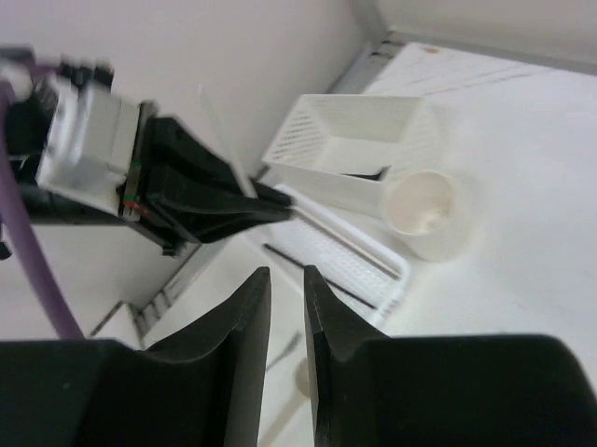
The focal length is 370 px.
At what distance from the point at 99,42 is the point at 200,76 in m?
0.154

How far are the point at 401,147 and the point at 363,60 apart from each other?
40.7cm

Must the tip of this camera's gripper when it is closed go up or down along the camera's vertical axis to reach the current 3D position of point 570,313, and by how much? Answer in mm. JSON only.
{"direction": "down", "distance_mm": 60}

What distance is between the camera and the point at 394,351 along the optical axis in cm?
3.3

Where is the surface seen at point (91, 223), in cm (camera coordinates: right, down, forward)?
(-15.0, -0.2, 26.3)

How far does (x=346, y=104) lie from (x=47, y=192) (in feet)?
1.238

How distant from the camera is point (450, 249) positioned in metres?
0.392

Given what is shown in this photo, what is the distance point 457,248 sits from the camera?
39.8 centimetres

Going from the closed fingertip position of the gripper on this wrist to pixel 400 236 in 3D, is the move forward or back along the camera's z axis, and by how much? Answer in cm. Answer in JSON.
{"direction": "forward", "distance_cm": 23.4}

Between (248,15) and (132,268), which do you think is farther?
(132,268)

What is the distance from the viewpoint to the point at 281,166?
0.502 metres

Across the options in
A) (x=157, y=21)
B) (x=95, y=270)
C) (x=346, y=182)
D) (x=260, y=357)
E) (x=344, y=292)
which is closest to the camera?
(x=260, y=357)

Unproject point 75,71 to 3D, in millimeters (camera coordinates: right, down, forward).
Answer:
(-101, -70, 164)

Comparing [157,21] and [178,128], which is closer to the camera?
[178,128]

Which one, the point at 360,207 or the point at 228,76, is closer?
the point at 360,207

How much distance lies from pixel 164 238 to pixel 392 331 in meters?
0.268

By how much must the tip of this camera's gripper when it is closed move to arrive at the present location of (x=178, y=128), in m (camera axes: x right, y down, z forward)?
(-0.073, -0.082, 0.087)

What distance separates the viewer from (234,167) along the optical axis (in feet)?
0.898

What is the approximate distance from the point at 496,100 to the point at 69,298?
76.2cm

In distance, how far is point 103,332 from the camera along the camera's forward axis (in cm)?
71.1

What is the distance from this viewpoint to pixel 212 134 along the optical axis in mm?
673

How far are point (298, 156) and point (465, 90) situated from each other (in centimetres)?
25.5

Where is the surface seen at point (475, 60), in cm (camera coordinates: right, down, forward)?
(25.3, -24.1, 52.8)

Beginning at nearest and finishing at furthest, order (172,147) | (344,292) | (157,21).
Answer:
1. (172,147)
2. (344,292)
3. (157,21)

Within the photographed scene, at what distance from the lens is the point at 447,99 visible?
1.714ft

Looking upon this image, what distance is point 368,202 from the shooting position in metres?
0.453

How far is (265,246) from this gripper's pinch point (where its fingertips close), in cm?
42.7
